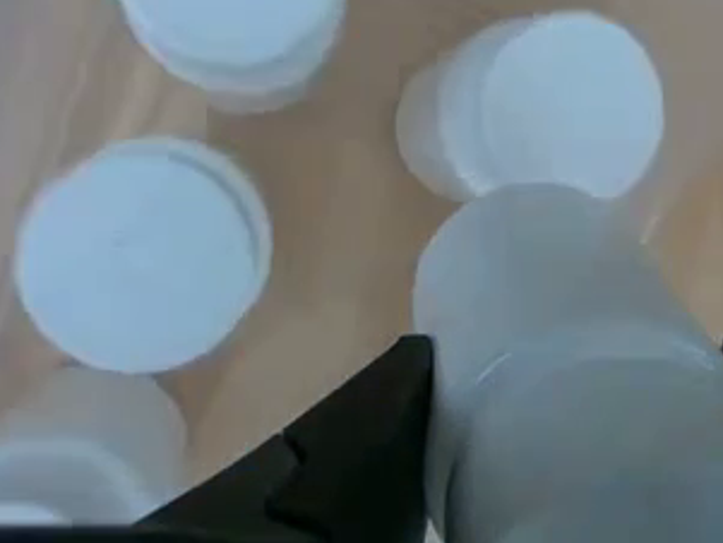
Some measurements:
Can you tell if the held bottle at <596, 443> is closer to the camera than pixel <479, 73>?
a: Yes b: No
-> a
Is it the standing bottles at <140, 251> or pixel <229, 109> that's closer to the camera?
a: the standing bottles at <140, 251> b: pixel <229, 109>
-> a
So how far away from us is pixel <303, 130> in this picture?
a: 6.5cm b: 11.6cm c: 20.5cm d: 36.3cm
-> c
What depth does the camera see pixel <270, 30> at?
a: 5.7cm b: 12.5cm c: 8.5cm
-> b
